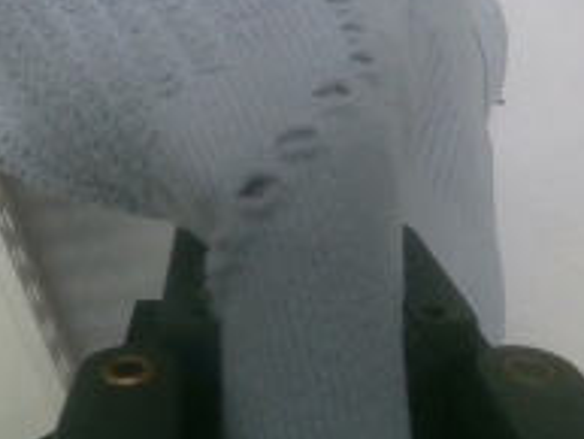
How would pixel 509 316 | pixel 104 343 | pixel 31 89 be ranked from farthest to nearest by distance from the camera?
pixel 509 316 > pixel 104 343 > pixel 31 89

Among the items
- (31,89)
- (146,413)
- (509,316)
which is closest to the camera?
(146,413)

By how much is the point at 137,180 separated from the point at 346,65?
0.030m

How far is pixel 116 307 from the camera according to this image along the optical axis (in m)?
0.275

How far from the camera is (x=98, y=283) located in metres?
0.273

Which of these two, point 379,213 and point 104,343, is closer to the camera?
point 379,213

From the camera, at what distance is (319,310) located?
77 mm

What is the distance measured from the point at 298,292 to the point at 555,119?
0.923ft

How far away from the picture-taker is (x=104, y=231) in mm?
274

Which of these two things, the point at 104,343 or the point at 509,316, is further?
the point at 509,316

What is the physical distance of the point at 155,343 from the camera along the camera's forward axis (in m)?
0.081

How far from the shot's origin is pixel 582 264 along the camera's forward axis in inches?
12.87

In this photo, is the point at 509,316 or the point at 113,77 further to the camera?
the point at 509,316

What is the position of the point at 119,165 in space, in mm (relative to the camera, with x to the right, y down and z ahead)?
(-23, -7, 85)

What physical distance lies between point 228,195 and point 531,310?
274 millimetres

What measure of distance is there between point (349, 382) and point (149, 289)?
213 mm

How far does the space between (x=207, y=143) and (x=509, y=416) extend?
44 millimetres

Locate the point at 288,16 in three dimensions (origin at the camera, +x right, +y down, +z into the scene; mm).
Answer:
(-1, -25, 82)

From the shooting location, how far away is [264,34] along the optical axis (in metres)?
0.081

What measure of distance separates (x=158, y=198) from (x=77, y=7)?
1.07 inches

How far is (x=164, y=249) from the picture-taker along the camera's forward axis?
0.279 m

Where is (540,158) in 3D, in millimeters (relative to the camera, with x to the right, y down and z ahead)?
(116, -28, 322)

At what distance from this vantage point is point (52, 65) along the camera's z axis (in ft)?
0.278
